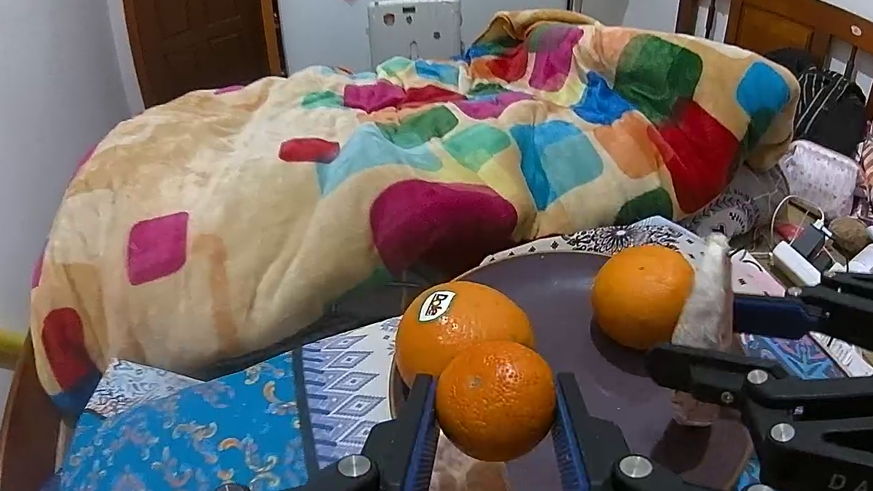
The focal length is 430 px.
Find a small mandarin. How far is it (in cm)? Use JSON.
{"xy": [496, 400], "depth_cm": 9.9}
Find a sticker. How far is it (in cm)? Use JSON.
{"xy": [437, 305], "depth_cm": 18.8}
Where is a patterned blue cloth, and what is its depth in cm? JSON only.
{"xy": [172, 456], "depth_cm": 17.8}
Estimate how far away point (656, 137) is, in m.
0.565
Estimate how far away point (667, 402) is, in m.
0.210
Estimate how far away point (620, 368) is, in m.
0.230
